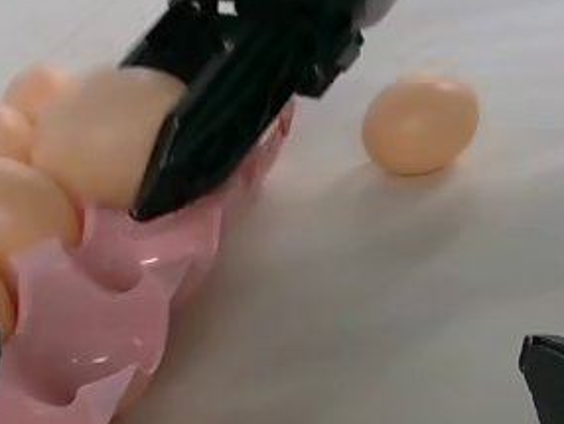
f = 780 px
Prompt: how far between the spot at <42, 127> and the pink carton at <93, 314>
(Unit: millimetres) Leave out the unit.
Response: 81

Prompt: Find the real distance, not the image one, between the spot at <233, 121> and the spot at <367, 162>. (Unit: millimetres) Leave out the unit.
Response: 104

Prompt: Looking at this photo, is the spot at <367, 162> farther from the camera than the spot at <290, 85>?
Response: yes

Prompt: Are the camera and the pink carton at <93, 314> separated by more than 300 mm?
Response: no

Prompt: From this vantage point, how far off is the spot at <233, 121>? (Unit: millimetres) Leave out the unit.
Response: 246

Prompt: Please report the distance between the lens and the spot at <22, 352>. (Unit: millimetres) Leave out the unit.
Response: 205

